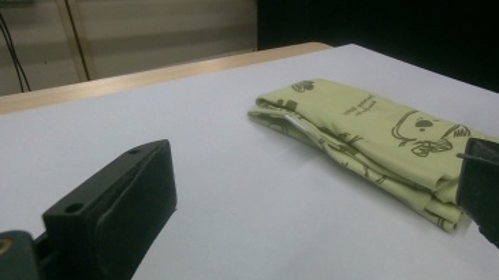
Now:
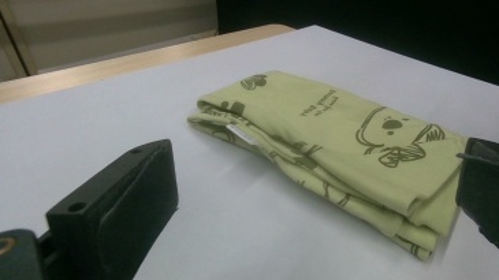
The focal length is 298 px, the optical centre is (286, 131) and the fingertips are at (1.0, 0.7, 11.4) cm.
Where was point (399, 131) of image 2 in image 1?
[430, 129]
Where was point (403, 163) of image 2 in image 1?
[433, 153]
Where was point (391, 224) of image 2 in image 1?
[421, 200]
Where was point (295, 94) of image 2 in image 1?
[339, 97]
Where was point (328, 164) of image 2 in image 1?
[368, 151]
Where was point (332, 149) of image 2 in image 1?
[371, 141]
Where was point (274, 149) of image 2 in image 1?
[322, 137]
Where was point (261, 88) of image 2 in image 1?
[309, 91]
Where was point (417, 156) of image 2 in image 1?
[445, 148]
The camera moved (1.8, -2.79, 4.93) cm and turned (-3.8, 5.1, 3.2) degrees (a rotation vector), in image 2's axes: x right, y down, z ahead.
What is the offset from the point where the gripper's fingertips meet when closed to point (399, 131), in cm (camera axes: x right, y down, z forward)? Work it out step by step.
Match in image 1: (430, 129)
Lens distortion: small
With the camera's turn undone = (430, 129) rotated by (3.8, -5.1, -3.2) degrees = (398, 103)
Disparity in y = 103 − 131 = -28 px
Pixels from centre = 103 − 131 = -28 px
Depth = (focal length × move down − pixels from centre × move ahead) / disparity = (298 × (-2.79) − (-28) × 4.93) / (-28) = (-831.42 − (-138.04)) / (-28) = -693.38 / (-28) = 24.8 cm
Right of the camera = (x − centre x) × depth / focal length = (399 − 286) × 24.8 / 298 = 9.4 cm
Down from the camera = (y − centre y) × depth / focal length = (131 − 131) × 24.8 / 298 = 0.0 cm
Offset = (right, down, depth) − fingertips = (9.4, 0.0, 24.8) − (1.0, 0.7, 11.4) = (8.4, -0.7, 13.4) cm
Between the fingers? no
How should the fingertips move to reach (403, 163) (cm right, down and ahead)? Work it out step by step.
Match in image 1: (433, 153)
Lens distortion: small
With the camera's turn undone = (433, 153) rotated by (3.8, -5.1, -3.2) degrees = (402, 126)
Disparity in y = 126 − 163 = -37 px
Pixels from centre = 126 − 131 = -5 px
Depth = (focal length × move down − pixels from centre × move ahead) / disparity = (298 × (-2.79) − (-5) × 4.93) / (-37) = (-831.42 − (-24.65)) / (-37) = -806.77 / (-37) = 21.8 cm
Right of the camera = (x − centre x) × depth / focal length = (403 − 286) × 21.8 / 298 = 8.6 cm
Down from the camera = (y − centre y) × depth / focal length = (163 − 131) × 21.8 / 298 = 2.3 cm
Offset = (right, down, depth) − fingertips = (8.6, 2.3, 21.8) − (1.0, 0.7, 11.4) = (7.6, 1.6, 10.4) cm
Between the fingers? no
